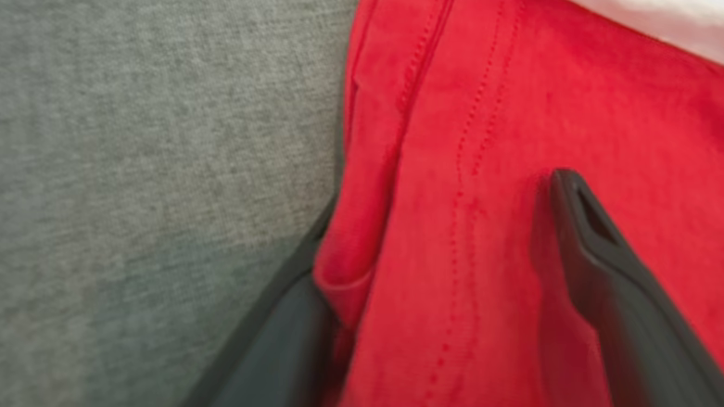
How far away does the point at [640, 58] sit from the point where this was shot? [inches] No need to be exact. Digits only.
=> 4
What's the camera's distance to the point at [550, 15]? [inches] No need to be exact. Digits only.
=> 4
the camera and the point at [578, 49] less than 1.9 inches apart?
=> No.
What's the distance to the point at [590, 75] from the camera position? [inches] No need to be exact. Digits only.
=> 4
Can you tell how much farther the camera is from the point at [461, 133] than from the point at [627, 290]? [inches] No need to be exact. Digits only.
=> 1
